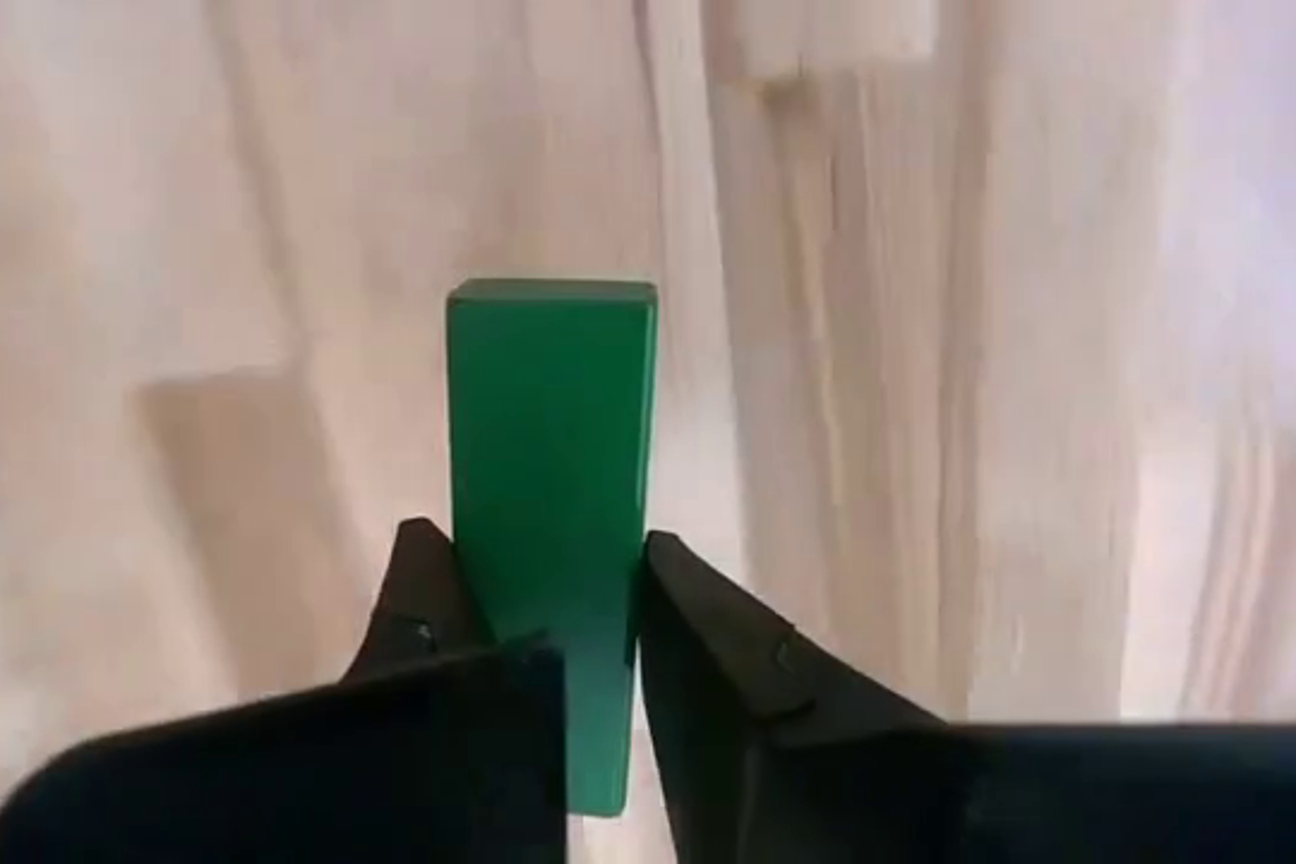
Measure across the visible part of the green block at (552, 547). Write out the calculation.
Real size ≈ 2.2 cm
Edge pixels: (457, 547), (642, 547)
Size in pixels = 642 − 457 = 185 px
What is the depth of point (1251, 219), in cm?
15.7
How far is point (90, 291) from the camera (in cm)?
16.8
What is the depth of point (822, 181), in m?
0.16
